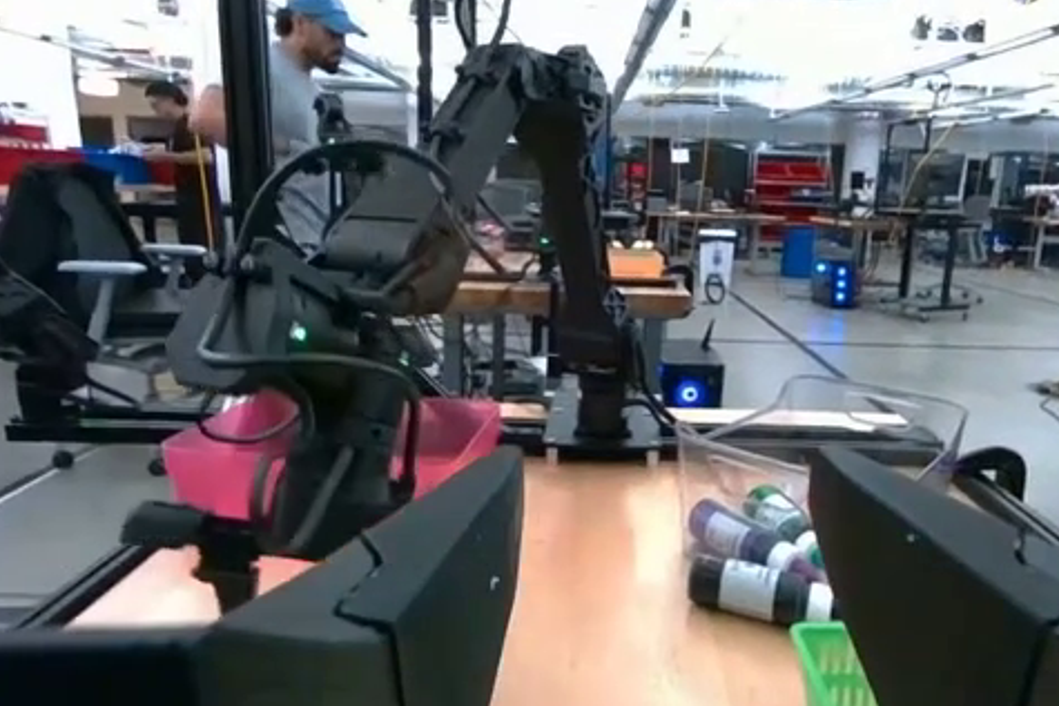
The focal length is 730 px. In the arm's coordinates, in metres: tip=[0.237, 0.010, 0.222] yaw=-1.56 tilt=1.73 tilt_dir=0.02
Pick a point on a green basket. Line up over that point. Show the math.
Green basket: at (830, 644)
Where the gripper would land: below the picture
Gap right in the picture ≈ 0.116 m
Gap up in the picture ≈ 0.249 m
Picture right, in the arm's axes = (cos(yaw), sin(yaw)) = (cos(-1.56), sin(-1.56)) = (0.011, -1.000)
Picture up, in the arm's axes = (-sin(yaw), cos(yaw)) = (1.000, 0.011)
Move = gap right × picture right + gap up × picture up = 0.116 × (0.011, -1.000) + 0.249 × (1.000, 0.011) = (0.250, -0.113) m
New position = tip + move = (0.237, 0.010) + (0.250, -0.113) = (0.487, -0.103) m
Length of the move = √(0.250² + (-0.113)²) = 0.274 m
Lined up before the move (within 0.02 m)? 0.274 ≥ 0.02, so no
